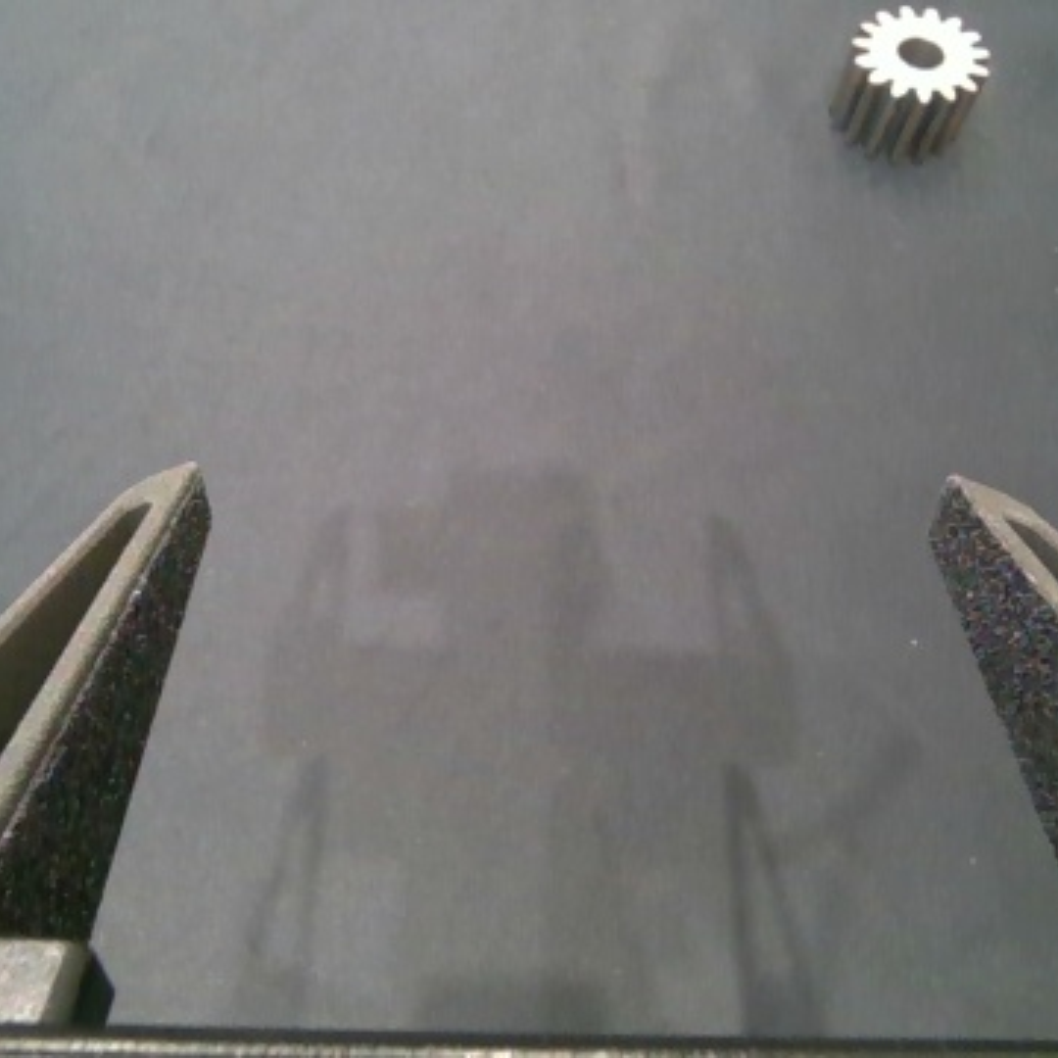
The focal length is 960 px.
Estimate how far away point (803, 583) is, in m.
0.255
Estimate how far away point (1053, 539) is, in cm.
10.9
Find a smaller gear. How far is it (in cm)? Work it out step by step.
Position in the image: (912, 83)
Endpoints: (851, 64), (970, 106)
Apparent size = √((970 − 851)² + (106 − 64)²) = 126 px
Real size ≈ 4.0 cm
Depth = focal length × real size ÷ apparent size = 960 × 4.0 ÷ 126 = 30.5 cm
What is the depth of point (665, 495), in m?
0.266
